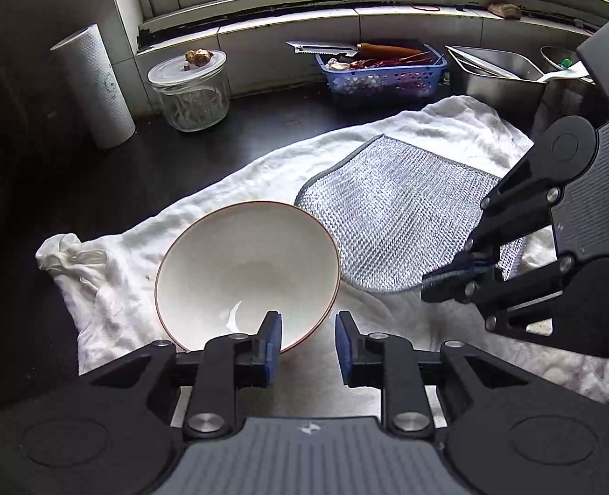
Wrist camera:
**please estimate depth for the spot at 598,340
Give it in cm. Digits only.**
9.9

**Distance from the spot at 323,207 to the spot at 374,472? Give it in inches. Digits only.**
10.9

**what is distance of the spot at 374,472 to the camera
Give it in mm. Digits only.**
45

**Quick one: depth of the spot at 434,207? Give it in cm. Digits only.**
29.5

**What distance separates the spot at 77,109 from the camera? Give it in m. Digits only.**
0.408

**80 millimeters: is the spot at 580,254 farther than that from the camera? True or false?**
true

